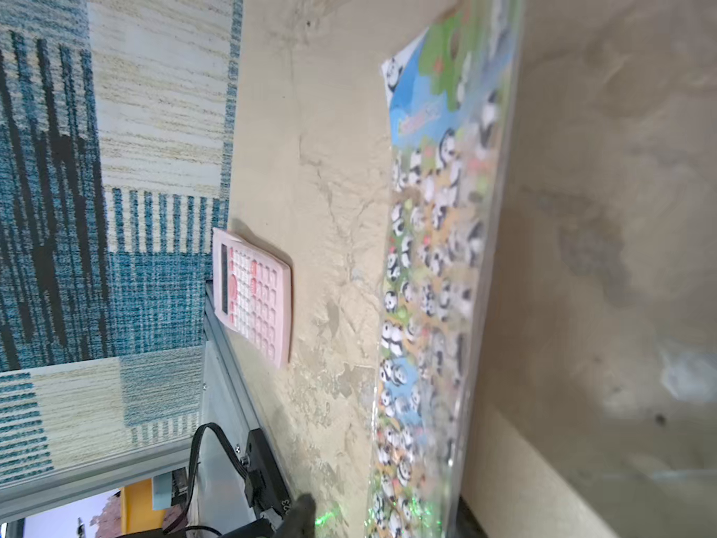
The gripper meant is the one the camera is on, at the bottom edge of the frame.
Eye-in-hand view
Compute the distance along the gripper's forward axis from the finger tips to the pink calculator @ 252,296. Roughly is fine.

7 inches

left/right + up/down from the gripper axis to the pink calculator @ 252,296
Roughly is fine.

left by 4 inches / down by 1 inch

